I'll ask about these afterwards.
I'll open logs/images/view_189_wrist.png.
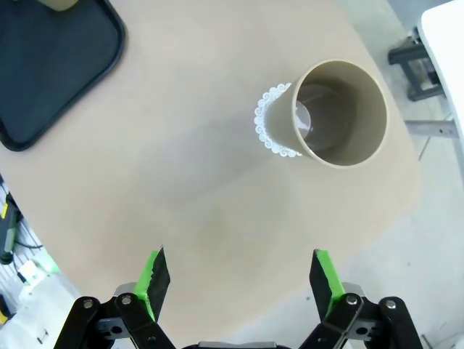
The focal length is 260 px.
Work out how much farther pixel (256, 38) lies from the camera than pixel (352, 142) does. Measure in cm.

7.6 centimeters

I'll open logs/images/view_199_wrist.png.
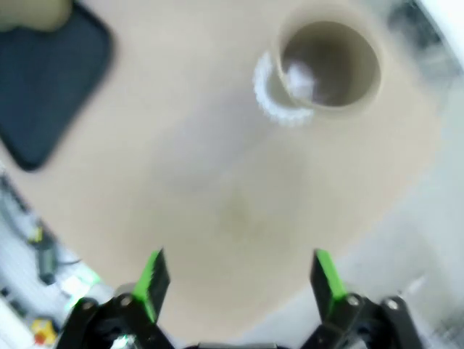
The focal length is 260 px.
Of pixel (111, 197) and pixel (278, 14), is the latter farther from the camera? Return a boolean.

false

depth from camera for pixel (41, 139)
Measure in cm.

33.1 centimeters

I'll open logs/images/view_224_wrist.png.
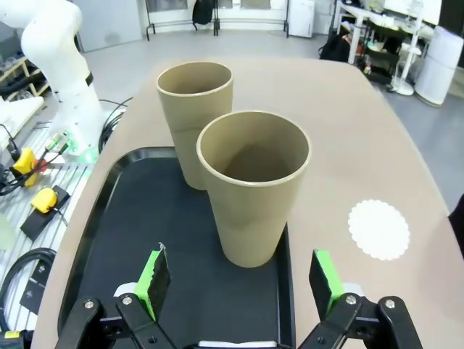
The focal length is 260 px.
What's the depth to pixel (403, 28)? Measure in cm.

194.3 centimeters

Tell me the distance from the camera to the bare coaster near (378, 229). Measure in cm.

31.9 centimeters

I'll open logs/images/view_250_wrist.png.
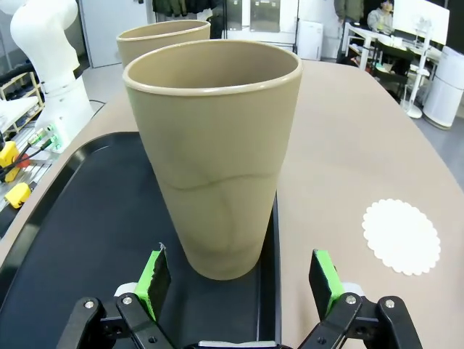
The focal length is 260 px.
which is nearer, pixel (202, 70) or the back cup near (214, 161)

the back cup near (214, 161)

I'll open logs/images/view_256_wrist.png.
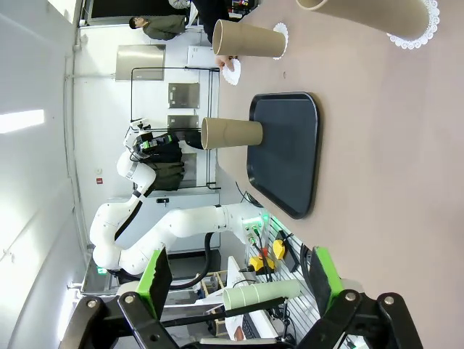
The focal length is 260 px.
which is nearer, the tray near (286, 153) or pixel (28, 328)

the tray near (286, 153)

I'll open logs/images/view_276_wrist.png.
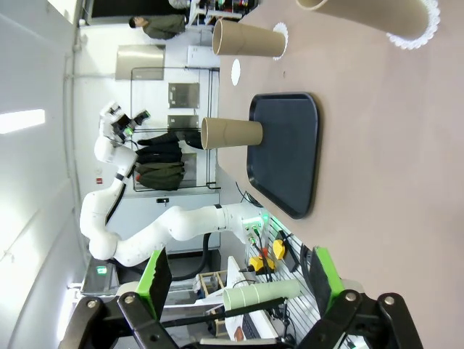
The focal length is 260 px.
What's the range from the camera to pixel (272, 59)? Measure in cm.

62.2 centimeters

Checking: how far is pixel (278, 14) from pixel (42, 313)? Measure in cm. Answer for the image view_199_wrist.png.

97.1 centimeters

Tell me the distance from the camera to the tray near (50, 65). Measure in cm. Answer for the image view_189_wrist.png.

29.1 centimeters

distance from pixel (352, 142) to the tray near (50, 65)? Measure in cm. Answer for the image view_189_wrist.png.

41.2 centimeters

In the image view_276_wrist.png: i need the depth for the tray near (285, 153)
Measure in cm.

59.4 centimeters

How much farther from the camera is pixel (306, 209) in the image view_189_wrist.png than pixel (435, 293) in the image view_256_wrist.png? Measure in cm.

12.9 centimeters

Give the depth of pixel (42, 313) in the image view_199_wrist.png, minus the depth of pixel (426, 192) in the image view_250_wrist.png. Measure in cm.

33.2 centimeters

